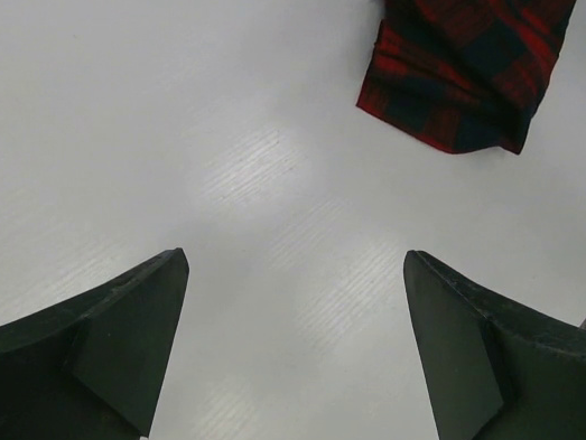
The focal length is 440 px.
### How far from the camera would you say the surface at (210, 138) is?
Estimated at 35.2 centimetres.

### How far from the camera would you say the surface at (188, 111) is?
Estimated at 35.0 centimetres.

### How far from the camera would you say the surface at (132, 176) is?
Estimated at 33.0 centimetres.

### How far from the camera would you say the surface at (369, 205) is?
Estimated at 38.8 centimetres.

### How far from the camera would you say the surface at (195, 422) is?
Estimated at 32.0 centimetres.

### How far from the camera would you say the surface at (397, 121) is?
Estimated at 40.5 centimetres.

